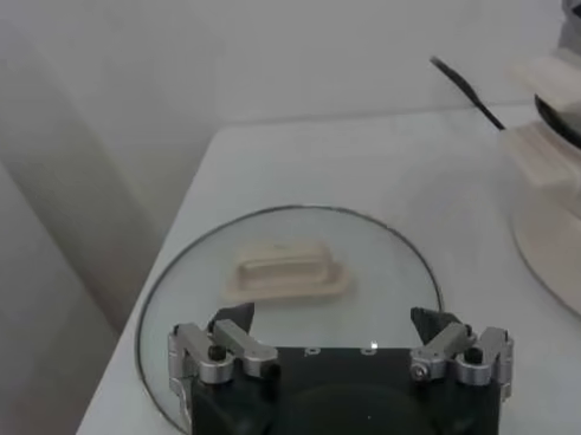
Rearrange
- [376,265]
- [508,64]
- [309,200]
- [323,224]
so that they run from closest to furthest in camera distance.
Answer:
[376,265] < [323,224] < [309,200] < [508,64]

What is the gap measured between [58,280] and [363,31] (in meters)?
0.642

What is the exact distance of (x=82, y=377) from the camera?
71.8 centimetres

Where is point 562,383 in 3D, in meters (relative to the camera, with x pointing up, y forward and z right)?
(-0.126, 0.281, 0.207)

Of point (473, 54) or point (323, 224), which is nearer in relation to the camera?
point (323, 224)

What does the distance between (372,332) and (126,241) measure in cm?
68.2

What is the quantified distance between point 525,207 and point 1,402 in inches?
28.01

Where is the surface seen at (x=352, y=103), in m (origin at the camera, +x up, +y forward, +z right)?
(0.191, 0.648, 0.104)

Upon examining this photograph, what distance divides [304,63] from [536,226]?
0.416 meters

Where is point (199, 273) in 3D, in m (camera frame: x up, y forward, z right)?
(-0.058, 0.408, -0.093)

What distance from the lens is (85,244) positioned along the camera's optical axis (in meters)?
0.871

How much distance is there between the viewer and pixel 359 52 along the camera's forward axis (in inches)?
23.48

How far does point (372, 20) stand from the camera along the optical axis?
0.566 meters

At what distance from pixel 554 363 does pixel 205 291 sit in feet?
1.019

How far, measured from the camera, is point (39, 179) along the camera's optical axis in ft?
2.487

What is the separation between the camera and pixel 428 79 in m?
0.617

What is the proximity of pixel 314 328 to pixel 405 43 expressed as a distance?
46.2cm

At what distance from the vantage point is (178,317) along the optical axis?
14.51 inches

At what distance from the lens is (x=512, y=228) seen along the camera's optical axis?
41.1cm

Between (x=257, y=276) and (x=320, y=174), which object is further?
(x=320, y=174)

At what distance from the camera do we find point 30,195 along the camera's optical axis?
78.3 cm

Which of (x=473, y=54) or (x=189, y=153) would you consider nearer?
(x=473, y=54)

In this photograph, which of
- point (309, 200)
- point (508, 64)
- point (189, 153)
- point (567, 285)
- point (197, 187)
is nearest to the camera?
point (567, 285)
